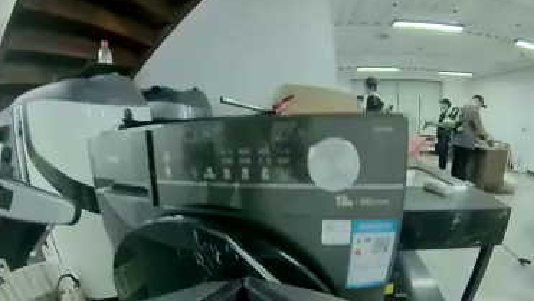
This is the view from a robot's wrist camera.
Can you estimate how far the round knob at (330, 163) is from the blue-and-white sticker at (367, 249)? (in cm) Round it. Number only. 14
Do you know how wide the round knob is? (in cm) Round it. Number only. 6
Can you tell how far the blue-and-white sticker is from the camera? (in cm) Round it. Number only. 28
